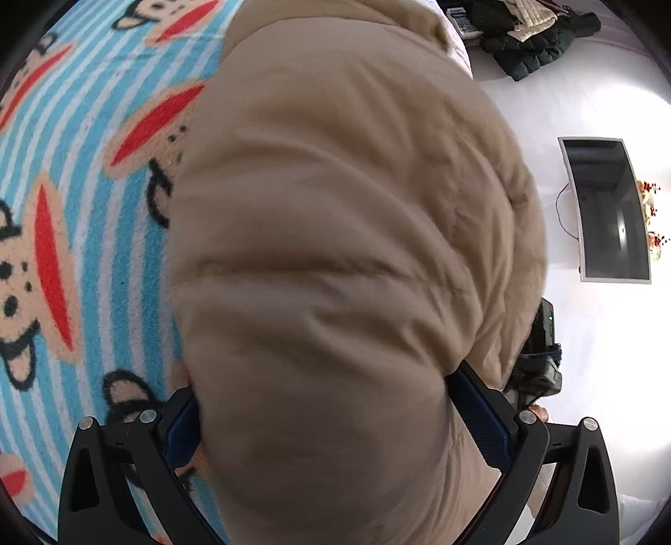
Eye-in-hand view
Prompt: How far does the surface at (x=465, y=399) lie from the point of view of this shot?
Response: 8.4 cm from the camera.

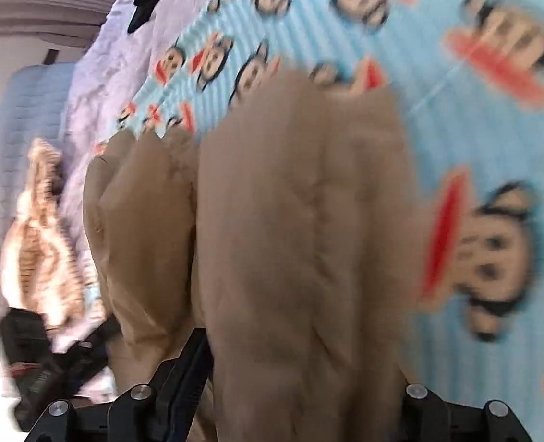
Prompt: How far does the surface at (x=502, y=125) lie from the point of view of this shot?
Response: 11.5 cm from the camera.

